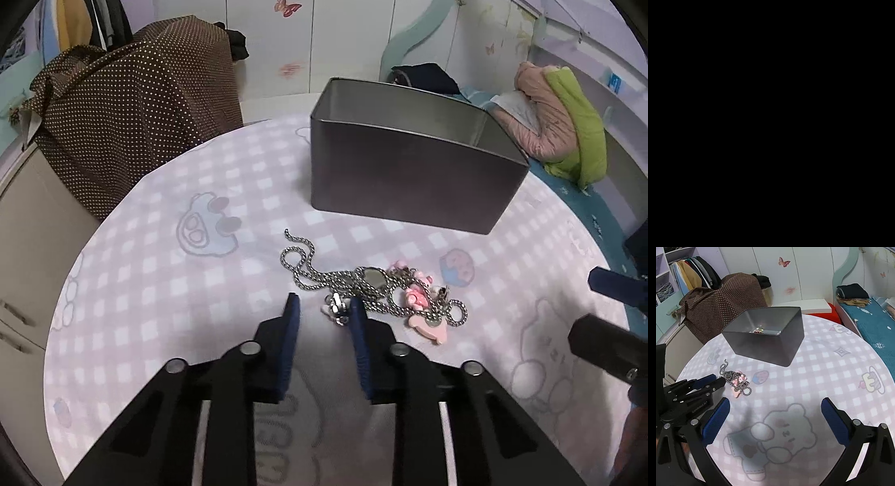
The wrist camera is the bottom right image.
**What's the length of the vector from the pink checked cloth at column 821, row 366 to the point at column 863, row 413, in millimeters? Digits only.**
102

**Does the pink checked cloth at column 821, row 366 or the point at column 827, row 293 sit farther from the camera?**
point at column 827, row 293

**whether the point at column 786, row 431 is farther from the viewer than the point at column 833, row 300**
No.

**For the point at column 863, row 413 and the point at column 715, row 431, how much farther from the camera is the first, in millimeters? Digits only.**
40

